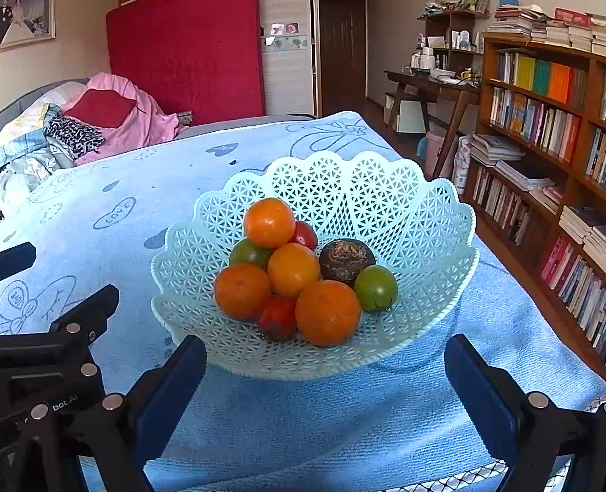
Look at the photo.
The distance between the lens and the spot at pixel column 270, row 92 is 307.6cm.
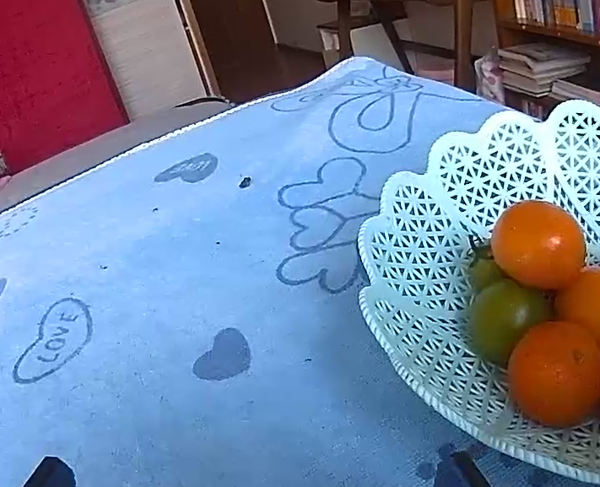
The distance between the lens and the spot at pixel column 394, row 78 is 59.2cm.
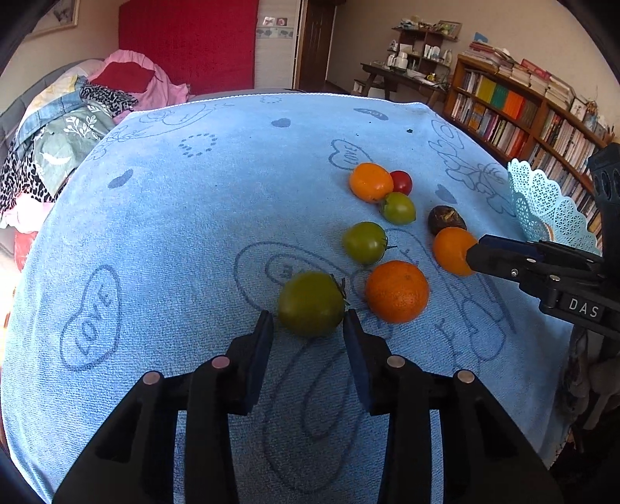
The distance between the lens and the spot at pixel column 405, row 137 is 34.4cm.
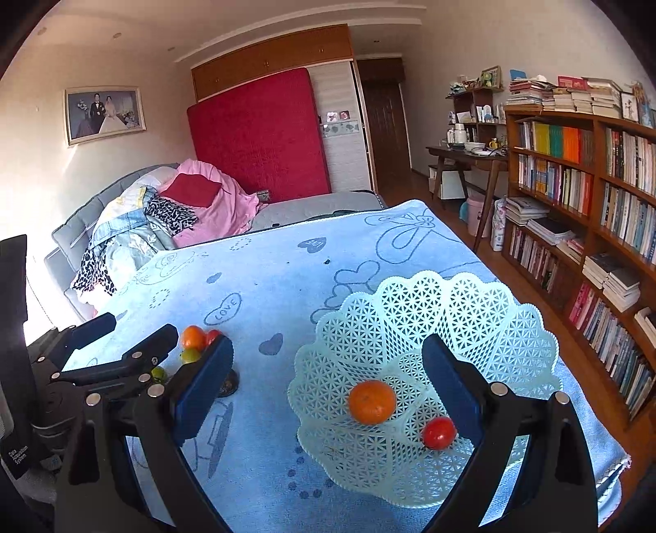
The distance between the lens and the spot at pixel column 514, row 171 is 126.9cm.
